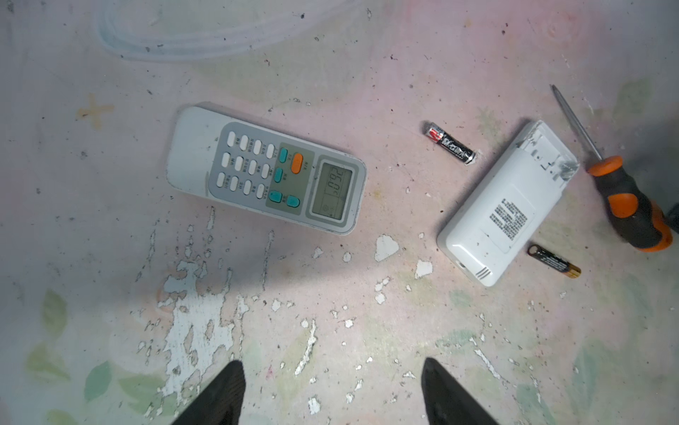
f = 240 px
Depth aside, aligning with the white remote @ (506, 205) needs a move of 0.138 metres to the right and 0.023 metres up.
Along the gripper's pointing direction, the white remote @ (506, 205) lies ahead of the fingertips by 0.109 metres.
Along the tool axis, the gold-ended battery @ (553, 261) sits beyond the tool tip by 0.101 metres.
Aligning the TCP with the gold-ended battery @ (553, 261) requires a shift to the right.
